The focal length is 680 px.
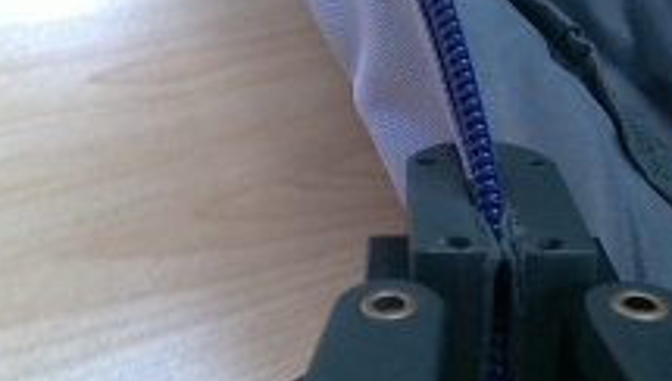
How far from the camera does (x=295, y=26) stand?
0.24 meters

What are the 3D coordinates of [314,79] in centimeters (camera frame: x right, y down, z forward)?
(-0.6, -3.6, 22.8)

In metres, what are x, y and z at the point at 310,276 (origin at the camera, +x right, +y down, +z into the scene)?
(-0.006, 0.023, 0.184)

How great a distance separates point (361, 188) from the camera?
20.5 centimetres

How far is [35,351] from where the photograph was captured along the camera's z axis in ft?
0.53

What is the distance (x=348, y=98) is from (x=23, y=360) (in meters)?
0.12

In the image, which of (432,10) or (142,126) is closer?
(432,10)

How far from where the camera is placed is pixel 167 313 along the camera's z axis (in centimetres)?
17.1

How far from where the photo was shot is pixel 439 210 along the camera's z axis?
94mm

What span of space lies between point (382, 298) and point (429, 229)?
15 millimetres

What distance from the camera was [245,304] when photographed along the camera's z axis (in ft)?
0.58

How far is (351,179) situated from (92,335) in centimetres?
8.2

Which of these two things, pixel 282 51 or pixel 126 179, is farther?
pixel 282 51

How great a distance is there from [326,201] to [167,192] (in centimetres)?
4.3

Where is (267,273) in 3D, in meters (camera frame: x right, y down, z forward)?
(-0.017, 0.022, 0.182)

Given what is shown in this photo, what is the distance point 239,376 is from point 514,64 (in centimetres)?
10.6

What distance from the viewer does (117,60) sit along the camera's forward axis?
8.51 inches

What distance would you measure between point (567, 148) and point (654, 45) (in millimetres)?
43

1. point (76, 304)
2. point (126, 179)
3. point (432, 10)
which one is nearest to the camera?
point (432, 10)

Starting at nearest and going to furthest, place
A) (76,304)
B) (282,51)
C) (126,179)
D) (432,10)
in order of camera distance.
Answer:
(432,10), (76,304), (126,179), (282,51)

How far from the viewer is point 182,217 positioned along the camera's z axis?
0.19m

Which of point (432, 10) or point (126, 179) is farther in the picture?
point (126, 179)

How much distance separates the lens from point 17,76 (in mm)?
205
